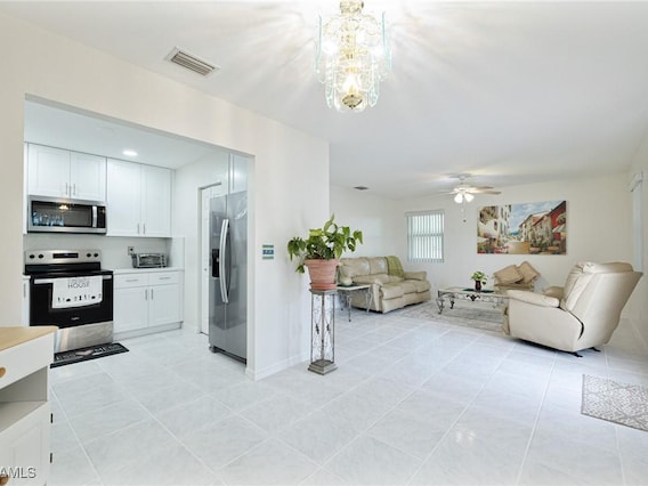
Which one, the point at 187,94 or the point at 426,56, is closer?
the point at 426,56

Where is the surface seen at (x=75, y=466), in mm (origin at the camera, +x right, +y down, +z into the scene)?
(-1391, 1249, 1781)

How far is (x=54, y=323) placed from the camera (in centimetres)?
369

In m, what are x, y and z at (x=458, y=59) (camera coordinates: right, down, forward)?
(0.89, -1.22, 2.13)

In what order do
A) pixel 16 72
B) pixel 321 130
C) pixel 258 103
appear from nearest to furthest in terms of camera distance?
pixel 16 72, pixel 258 103, pixel 321 130

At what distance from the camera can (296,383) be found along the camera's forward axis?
9.40 feet

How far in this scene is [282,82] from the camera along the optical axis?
2.43 m

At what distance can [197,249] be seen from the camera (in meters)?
4.67

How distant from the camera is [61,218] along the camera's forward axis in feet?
13.1

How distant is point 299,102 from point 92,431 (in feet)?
9.44

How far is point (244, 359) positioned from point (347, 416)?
1.49 meters

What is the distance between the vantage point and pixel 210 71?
7.46 ft

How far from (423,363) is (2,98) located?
381 centimetres

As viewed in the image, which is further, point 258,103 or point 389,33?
point 258,103

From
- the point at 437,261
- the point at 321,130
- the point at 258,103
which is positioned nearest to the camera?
the point at 258,103

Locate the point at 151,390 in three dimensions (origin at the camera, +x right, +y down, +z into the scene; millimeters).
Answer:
(-1487, 1270, 2738)

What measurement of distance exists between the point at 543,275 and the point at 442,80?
5355mm

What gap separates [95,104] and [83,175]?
108 inches

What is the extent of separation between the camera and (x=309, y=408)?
2419 mm

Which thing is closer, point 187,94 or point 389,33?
point 389,33

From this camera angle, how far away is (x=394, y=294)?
235 inches

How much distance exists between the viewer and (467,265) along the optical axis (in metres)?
7.10

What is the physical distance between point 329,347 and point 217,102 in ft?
9.02
